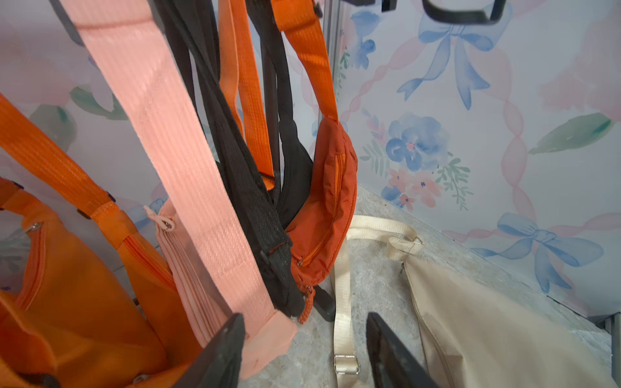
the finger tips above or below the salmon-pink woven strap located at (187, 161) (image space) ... below
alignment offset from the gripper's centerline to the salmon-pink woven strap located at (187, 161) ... left by 7.9cm; up by 4.2cm
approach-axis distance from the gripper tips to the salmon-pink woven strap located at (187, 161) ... 7.8cm
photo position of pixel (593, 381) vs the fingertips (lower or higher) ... lower
